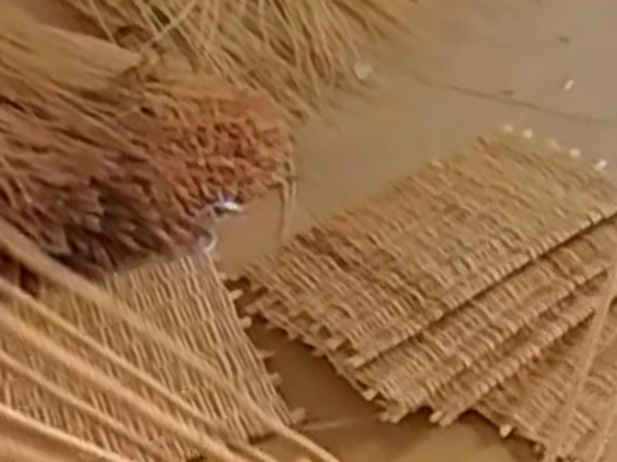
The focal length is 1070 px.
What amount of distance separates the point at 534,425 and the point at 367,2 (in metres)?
1.100

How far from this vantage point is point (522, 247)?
4.531 ft

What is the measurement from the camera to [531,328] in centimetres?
129.3

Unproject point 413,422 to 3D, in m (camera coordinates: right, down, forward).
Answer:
(0.121, 0.218, 1.242)

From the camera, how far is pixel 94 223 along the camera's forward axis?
1.497 meters

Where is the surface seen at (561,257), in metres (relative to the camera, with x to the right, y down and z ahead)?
(0.321, 0.033, 1.361)

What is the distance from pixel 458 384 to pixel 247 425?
0.861 ft

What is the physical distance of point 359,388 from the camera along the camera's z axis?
1.259 metres

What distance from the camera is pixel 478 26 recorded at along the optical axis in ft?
6.293

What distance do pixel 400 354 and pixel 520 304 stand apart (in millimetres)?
170

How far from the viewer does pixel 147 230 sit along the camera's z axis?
1556 millimetres

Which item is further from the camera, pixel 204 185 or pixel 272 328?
pixel 204 185

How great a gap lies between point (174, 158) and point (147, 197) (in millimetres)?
67

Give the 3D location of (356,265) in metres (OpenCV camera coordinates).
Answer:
(0.063, 0.046, 1.419)

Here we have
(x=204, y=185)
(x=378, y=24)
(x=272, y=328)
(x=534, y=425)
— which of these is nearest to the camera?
(x=534, y=425)

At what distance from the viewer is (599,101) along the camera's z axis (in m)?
1.786

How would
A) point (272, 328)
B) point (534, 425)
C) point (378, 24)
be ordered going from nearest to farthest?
point (534, 425) → point (272, 328) → point (378, 24)

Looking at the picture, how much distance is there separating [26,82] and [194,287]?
20.77 inches

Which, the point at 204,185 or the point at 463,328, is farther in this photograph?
the point at 204,185

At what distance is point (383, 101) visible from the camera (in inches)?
73.19

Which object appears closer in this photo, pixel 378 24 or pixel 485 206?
pixel 485 206

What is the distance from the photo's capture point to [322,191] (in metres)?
1.728

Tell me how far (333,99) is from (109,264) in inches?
22.26
